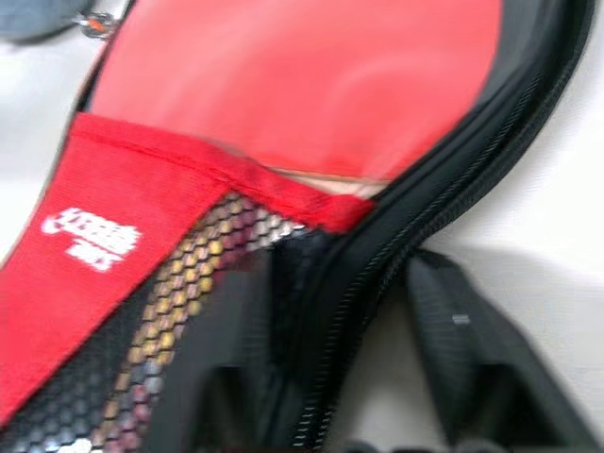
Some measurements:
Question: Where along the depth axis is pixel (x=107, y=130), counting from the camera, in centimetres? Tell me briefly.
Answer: Along the camera's viewing axis, pixel (x=107, y=130) is 13.1 centimetres out.

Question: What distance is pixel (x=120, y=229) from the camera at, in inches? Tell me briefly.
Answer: Looking through the camera, pixel (x=120, y=229) is about 4.4 inches away.

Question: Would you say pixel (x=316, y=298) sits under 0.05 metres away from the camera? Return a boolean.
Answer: False

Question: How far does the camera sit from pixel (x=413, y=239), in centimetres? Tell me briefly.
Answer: Along the camera's viewing axis, pixel (x=413, y=239) is 8.7 centimetres out.

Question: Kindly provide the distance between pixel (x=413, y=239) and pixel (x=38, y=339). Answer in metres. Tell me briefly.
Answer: Pixel (x=38, y=339) lies at a distance from pixel (x=413, y=239) of about 0.109 metres.

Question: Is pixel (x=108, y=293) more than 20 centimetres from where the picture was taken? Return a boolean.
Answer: False

